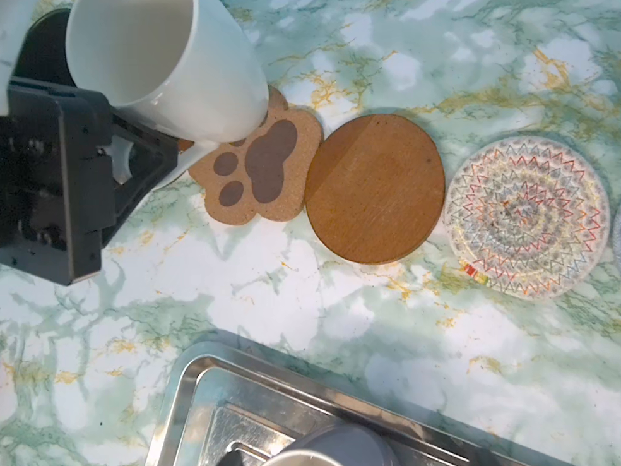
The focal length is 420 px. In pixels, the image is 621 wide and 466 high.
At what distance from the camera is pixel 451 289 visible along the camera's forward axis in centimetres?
29.7

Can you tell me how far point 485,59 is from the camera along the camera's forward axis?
12.35 inches

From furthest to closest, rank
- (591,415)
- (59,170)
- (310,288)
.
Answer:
(310,288) → (591,415) → (59,170)

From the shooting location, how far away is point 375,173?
0.320m

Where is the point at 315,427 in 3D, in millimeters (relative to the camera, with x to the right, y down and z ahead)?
(6, 133, 311)

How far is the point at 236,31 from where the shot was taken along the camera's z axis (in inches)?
9.82

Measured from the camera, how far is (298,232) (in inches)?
13.65

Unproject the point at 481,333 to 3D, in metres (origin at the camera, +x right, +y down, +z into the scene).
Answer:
(0.120, 0.064, 0.284)

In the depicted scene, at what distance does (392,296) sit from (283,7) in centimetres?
26.2

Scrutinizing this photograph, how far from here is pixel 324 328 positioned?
12.84 inches

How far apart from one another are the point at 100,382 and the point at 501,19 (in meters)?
0.440

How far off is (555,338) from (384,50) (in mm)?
241

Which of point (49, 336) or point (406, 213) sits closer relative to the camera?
point (406, 213)

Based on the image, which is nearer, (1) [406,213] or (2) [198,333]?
(1) [406,213]

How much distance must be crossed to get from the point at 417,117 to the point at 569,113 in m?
0.107

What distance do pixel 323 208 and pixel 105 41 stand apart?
17.4 centimetres

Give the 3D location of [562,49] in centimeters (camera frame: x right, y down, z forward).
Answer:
(18.5, -12.5, 29.4)

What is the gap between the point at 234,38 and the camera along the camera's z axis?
245mm

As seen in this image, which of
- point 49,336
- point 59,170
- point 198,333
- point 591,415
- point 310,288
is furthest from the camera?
point 49,336

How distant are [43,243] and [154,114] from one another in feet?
0.284

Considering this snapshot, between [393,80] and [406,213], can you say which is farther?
[393,80]

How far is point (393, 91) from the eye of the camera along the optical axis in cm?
33.7

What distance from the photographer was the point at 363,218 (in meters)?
0.319
